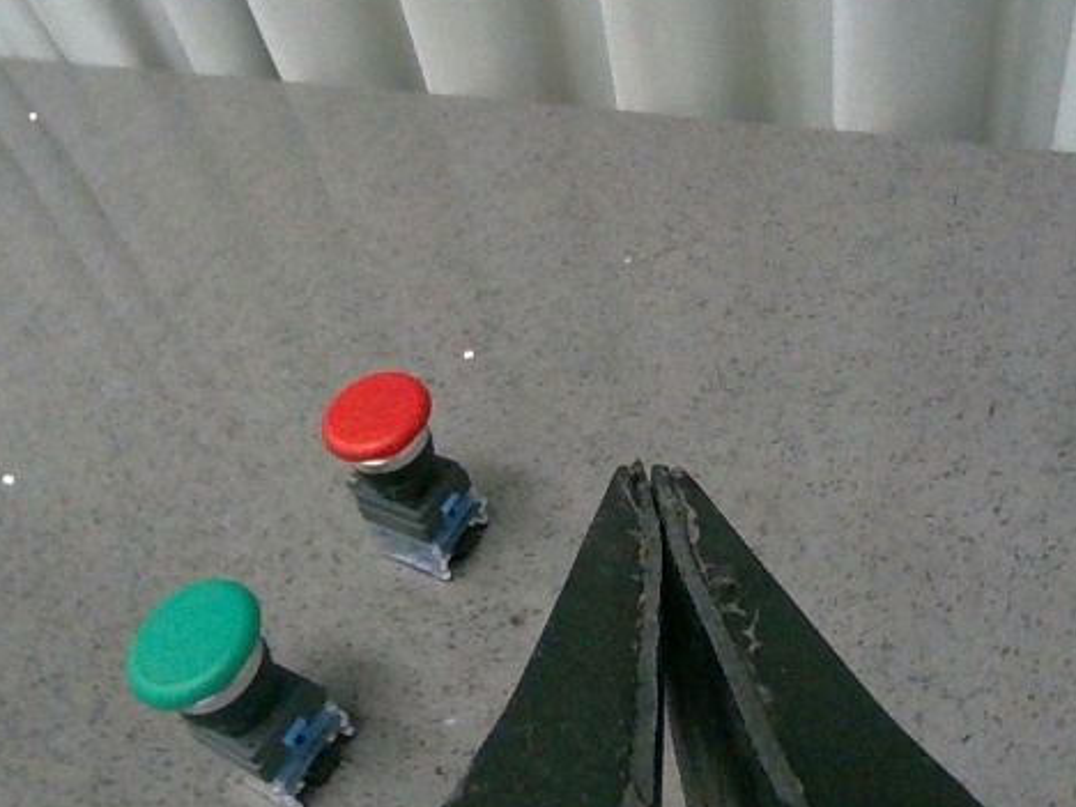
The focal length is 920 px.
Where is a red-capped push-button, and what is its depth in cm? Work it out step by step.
Pixel: (375, 417)
Edge pixels: (323, 436), (430, 401)
Span in pixels = √((430 - 323)² + (436 - 401)²) = 113 px
Real span ≈ 3.7 cm
Depth = focal length · real span / span in pixels = 920 · 3.7 / 113 = 30.1 cm
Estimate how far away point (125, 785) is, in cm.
30.4
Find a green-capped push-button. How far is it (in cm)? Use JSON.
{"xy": [198, 640], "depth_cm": 25.2}
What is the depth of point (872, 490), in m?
0.34
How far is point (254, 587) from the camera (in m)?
0.35
